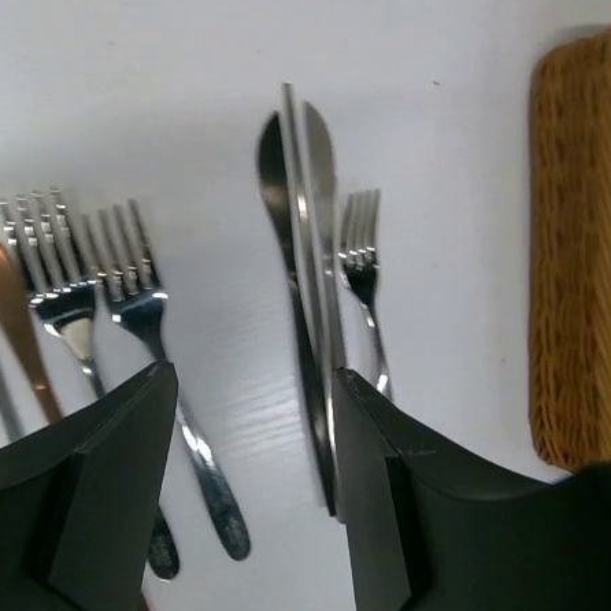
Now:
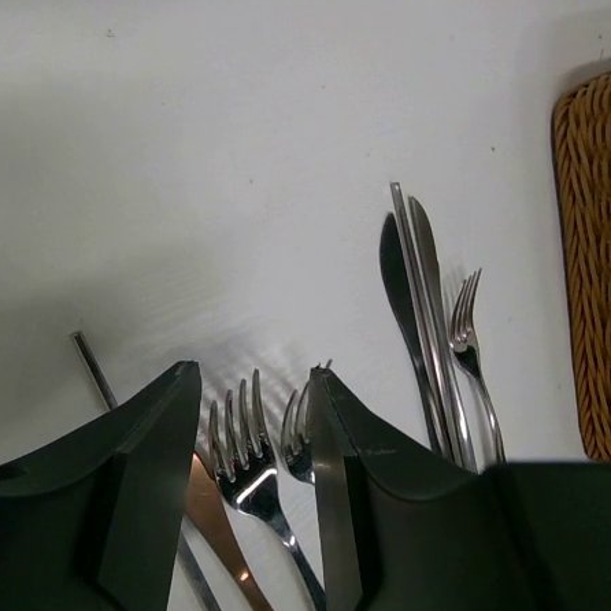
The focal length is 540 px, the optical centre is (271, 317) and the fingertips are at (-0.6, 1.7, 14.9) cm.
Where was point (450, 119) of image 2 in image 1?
[375, 41]
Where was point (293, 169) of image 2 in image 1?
[159, 43]
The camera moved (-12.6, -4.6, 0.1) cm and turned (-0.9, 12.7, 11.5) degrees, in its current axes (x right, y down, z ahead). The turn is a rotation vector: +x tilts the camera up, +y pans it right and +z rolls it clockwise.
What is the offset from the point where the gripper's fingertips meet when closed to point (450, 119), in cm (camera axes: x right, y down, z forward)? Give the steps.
Match in image 1: (375, 41)
Lens distortion: small
Corrected for the turn = (375, 41) rotated by (0.9, -12.7, -11.5) degrees = (197, 29)
Shift in x = 197 − 450 = -253 px
Pixels from centre = 197 − 271 = -74 px
Depth = (focal length × move right − pixels from centre × move ahead) / shift = (540 × (-12.6) − (-74) × 0.1) / (-253) = (-6804 − (-7.4)) / (-253) = -6796.6 / (-253) = 26.9 cm
Right of the camera = (x − centre x) × depth / focal length = (450 − 271) × 26.9 / 540 = 8.9 cm
Down from the camera = (y − centre y) × depth / focal length = (119 − 317) × 26.9 / 540 = -9.9 cm
From the fingertips = (right, down, depth) − fingertips = (8.9, -9.9, 26.9) − (-0.6, 1.7, 14.9) = (9.5, -11.6, 12.0) cm
Would closing now pinch that exact spot? no
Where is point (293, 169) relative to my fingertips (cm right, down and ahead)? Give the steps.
Match in image 1: (159, 43)
Lens distortion: small
Corrected for the turn = (159, 43) rotated by (0.9, -12.7, -11.5) degrees = (-36, 51)
Shift in x = -36 − 293 = -329 px
Pixels from centre = -36 − 271 = -307 px
Depth = (focal length × move right − pixels from centre × move ahead) / shift = (540 × (-12.6) − (-307) × 0.1) / (-329) = (-6804 − (-30.7)) / (-329) = -6773.3 / (-329) = 20.6 cm
Right of the camera = (x − centre x) × depth / focal length = (293 − 271) × 20.6 / 540 = 0.8 cm
Down from the camera = (y − centre y) × depth / focal length = (169 − 317) × 20.6 / 540 = -5.6 cm
From the fingertips = (right, down, depth) − fingertips = (0.8, -5.6, 20.6) − (-0.6, 1.7, 14.9) = (1.4, -7.3, 5.7) cm
Would closing now pinch that exact spot? no
